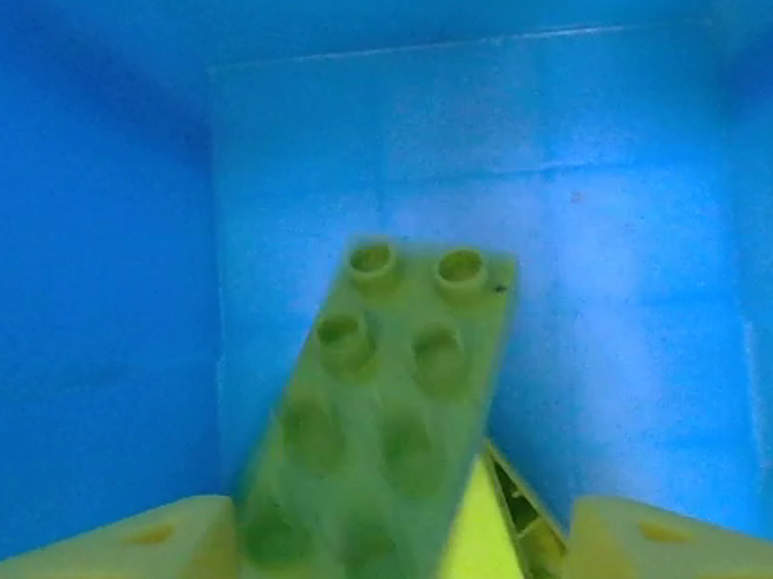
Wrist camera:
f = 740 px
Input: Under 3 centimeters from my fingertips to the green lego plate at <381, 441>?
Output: yes
